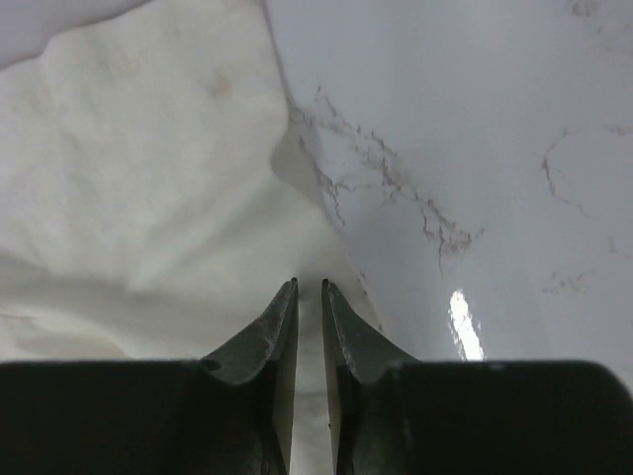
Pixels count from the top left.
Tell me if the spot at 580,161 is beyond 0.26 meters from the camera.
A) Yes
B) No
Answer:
B
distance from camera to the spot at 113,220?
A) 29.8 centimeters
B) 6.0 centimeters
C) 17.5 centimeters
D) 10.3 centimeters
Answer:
C
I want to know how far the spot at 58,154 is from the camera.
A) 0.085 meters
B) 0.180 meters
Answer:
B
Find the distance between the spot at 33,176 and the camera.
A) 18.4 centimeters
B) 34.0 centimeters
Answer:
A
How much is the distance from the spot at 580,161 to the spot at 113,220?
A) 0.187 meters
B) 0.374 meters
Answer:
A
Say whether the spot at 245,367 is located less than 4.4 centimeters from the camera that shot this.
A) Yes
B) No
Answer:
B
